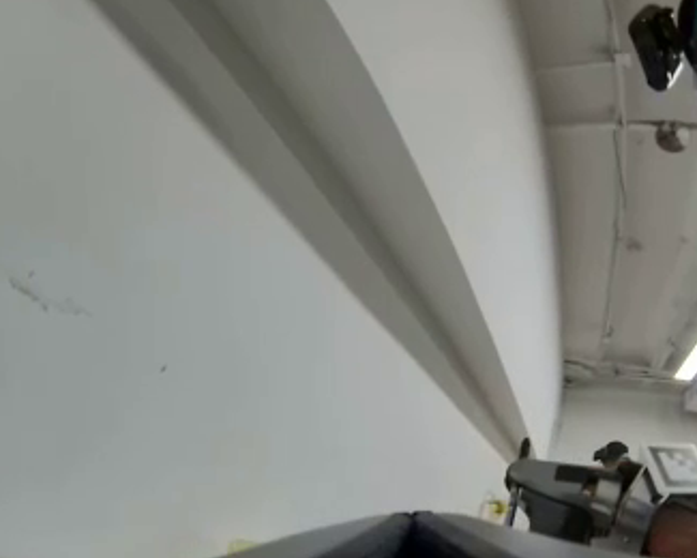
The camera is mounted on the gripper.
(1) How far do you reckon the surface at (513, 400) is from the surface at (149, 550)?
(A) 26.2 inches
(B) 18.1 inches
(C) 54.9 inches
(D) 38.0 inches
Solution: (C) 54.9 inches
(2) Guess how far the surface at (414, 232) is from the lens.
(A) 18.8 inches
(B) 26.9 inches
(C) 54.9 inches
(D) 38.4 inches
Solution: (B) 26.9 inches
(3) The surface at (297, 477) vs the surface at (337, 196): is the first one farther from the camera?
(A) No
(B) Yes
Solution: (A) No
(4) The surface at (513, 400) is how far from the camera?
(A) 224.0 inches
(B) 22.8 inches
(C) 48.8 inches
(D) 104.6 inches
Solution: (C) 48.8 inches
